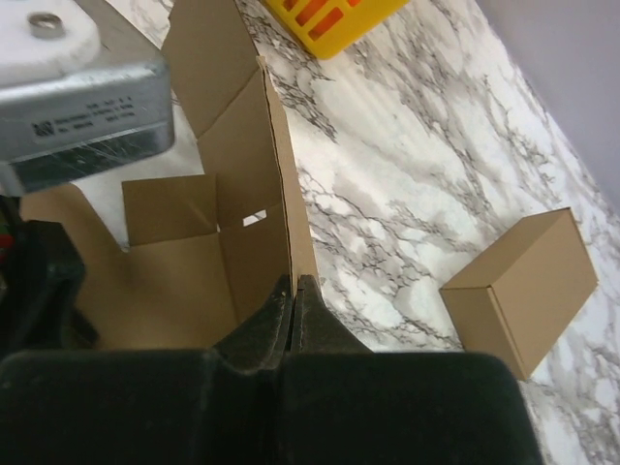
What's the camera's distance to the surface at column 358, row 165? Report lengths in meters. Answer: 0.331 m
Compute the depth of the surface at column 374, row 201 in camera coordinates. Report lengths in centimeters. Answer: 33.3 cm
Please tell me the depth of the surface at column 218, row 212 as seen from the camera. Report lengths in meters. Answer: 0.247 m
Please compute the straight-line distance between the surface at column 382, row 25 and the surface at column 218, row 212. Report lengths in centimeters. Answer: 26.9 cm
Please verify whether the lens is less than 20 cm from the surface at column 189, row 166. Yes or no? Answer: no
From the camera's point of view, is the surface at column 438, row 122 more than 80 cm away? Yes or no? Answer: no
